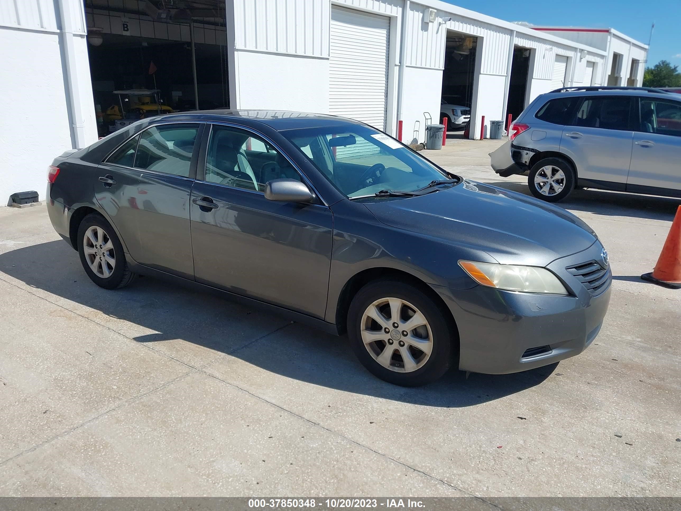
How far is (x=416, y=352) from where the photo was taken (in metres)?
3.41

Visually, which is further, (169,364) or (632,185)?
(632,185)

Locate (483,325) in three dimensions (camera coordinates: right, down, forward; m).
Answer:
(0.81, 0.40, 3.12)

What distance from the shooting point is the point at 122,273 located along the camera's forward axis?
4.92 metres

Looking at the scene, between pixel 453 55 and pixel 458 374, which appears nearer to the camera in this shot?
pixel 458 374

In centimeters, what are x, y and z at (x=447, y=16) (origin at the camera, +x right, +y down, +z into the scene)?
(364, -812, 1866)

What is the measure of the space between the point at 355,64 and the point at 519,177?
5.62 m

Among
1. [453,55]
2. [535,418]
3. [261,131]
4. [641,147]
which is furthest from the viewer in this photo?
[453,55]

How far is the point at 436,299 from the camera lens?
10.7 feet

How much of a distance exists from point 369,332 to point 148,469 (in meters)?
1.49

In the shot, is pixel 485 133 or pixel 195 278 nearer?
pixel 195 278

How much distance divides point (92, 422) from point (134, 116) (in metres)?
16.3

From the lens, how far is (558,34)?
117 ft

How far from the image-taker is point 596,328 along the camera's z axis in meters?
3.45

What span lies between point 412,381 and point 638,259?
14.3ft

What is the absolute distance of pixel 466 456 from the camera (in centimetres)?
287

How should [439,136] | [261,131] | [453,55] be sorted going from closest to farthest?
[261,131] < [439,136] < [453,55]

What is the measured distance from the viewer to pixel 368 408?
3.29m

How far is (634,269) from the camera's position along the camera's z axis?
239 inches

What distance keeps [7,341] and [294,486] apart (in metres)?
2.74

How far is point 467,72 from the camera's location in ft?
111

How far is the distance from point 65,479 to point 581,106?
8998 mm

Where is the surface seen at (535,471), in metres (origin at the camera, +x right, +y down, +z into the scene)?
(0.98, 1.09, 2.77)
